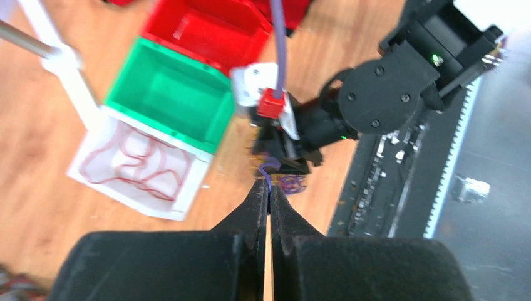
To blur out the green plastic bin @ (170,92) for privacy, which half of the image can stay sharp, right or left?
right

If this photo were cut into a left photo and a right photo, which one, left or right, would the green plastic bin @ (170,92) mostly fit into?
left

